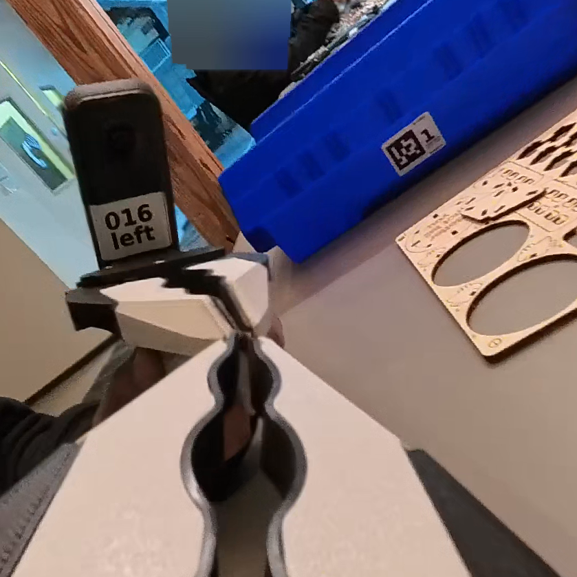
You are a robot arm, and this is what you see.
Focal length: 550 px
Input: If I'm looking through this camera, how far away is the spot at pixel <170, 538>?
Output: 7.1cm
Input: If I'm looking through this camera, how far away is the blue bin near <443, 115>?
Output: 45.0cm
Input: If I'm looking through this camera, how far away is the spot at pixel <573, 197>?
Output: 30.1cm
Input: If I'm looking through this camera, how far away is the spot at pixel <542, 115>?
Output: 42.2cm
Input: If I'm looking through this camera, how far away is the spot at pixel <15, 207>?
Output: 413.2cm
